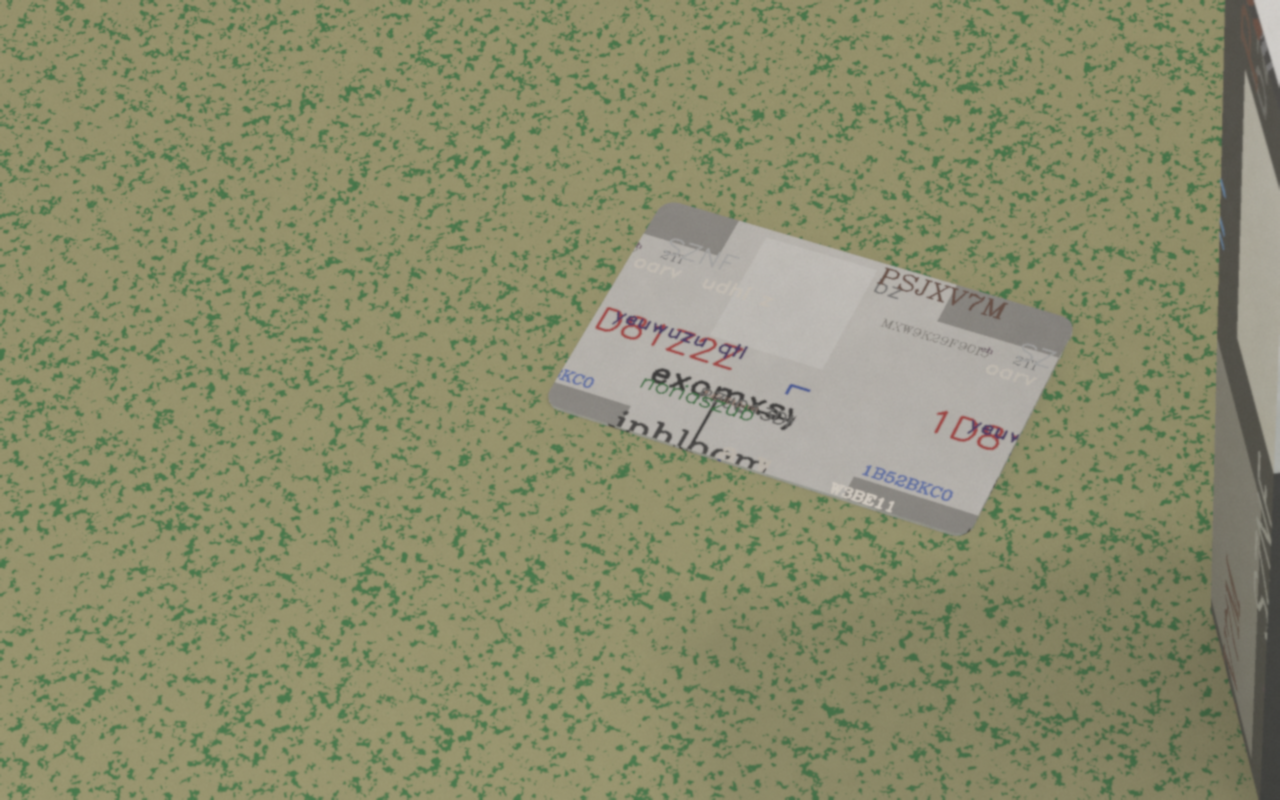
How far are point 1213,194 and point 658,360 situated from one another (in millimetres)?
112

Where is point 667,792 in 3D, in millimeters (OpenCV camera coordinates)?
(5, 68, 696)

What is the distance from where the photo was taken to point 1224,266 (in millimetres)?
628

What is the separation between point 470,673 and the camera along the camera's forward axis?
0.716 m

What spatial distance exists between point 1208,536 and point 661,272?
0.120 m

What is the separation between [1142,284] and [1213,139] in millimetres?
39

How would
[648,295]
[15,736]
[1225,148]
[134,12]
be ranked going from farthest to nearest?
[134,12], [648,295], [15,736], [1225,148]

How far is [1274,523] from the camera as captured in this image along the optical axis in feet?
2.031

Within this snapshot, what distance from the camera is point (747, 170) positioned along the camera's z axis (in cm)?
78.4

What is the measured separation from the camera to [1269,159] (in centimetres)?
56.8

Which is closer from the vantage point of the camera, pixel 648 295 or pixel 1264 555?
pixel 1264 555

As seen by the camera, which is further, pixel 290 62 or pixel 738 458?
pixel 290 62

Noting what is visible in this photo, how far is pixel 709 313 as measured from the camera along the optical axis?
2.497 feet

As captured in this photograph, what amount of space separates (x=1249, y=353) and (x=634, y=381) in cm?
16.7

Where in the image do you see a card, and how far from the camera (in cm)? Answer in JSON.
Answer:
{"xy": [813, 367], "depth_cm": 75.0}

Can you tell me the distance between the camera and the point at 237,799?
704 millimetres

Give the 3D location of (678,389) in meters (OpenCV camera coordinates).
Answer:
(0.007, -0.002, 0.750)

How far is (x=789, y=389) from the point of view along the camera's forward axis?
74.8cm
